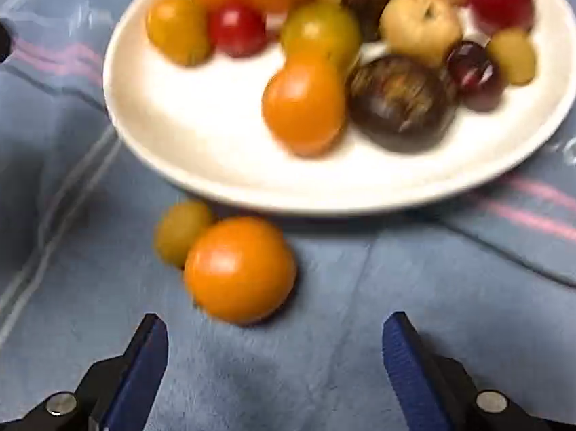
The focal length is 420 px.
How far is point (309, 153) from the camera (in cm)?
18.0
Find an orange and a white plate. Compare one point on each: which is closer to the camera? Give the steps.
Orange: pixel (239, 265), depth: about 13.7 cm
White plate: pixel (194, 125), depth: about 20.2 cm
Comparison: 13.7 < 20.2
Closer: orange
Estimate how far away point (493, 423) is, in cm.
6.6
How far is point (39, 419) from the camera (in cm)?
6.6
